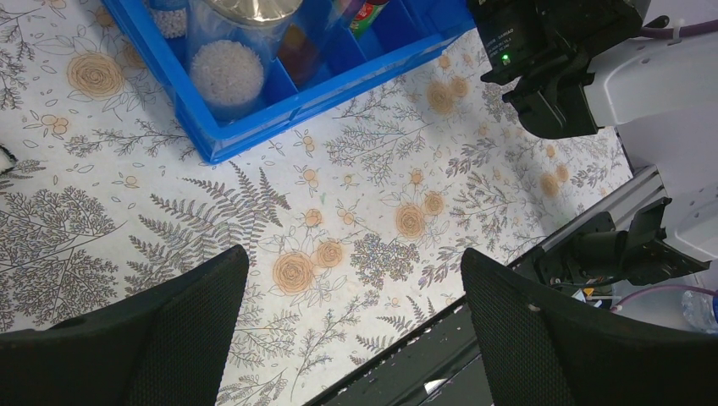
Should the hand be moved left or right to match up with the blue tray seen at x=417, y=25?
Right
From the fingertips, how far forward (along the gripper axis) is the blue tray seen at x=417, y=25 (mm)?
323 millimeters
